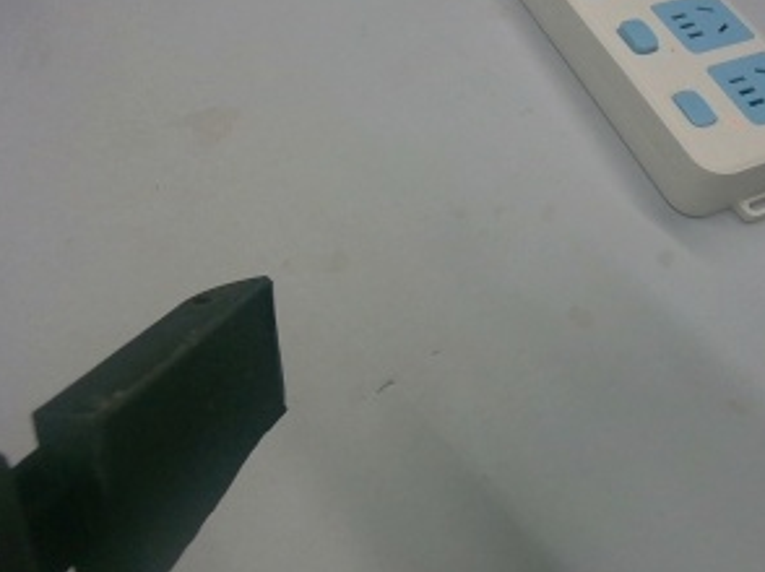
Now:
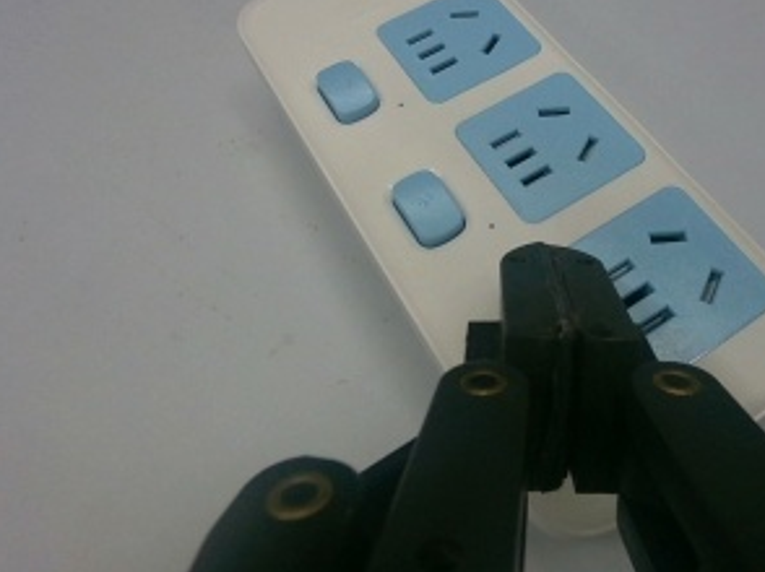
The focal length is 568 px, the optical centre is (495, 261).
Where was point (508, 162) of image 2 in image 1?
[681, 26]
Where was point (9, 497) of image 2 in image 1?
[376, 151]
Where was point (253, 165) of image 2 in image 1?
[502, 23]
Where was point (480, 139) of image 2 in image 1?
[665, 13]
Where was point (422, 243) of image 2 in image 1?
[636, 51]
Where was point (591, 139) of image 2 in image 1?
[725, 24]
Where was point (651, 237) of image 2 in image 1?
[756, 70]
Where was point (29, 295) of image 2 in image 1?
[371, 63]
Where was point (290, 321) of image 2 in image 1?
[531, 101]
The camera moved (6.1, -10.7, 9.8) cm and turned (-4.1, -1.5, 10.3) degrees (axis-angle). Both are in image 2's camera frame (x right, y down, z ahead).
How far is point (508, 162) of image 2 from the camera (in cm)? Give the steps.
Same point in image 1: (681, 26)
Lens distortion: small
Without the rotation = (681, 26) rotated by (4.1, 1.5, -10.3) degrees = (654, -58)
Parallax in y = -58 - 162 = -220 px
Pixels from centre = -58 - 261 = -319 px
Depth = (focal length × move down - pixels from centre × move ahead) / parallax = (568 × (-10.7) - (-319) × 9.8) / (-220) = (-6077.6 - (-3126.2)) / (-220) = -2951.4 / (-220) = 13.4 cm
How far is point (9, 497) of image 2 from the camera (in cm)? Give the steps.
Same point in image 1: (376, 151)
Lens distortion: small
Without the rotation = (376, 151) rotated by (4.1, 1.5, -10.3) degrees = (368, 131)
Parallax in y = 131 - 497 = -366 px
Pixels from centre = 131 - 261 = -130 px
Depth = (focal length × move down - pixels from centre × move ahead) / parallax = (568 × (-10.7) - (-130) × 9.8) / (-366) = (-6077.6 - (-1274)) / (-366) = -4803.6 / (-366) = 13.1 cm
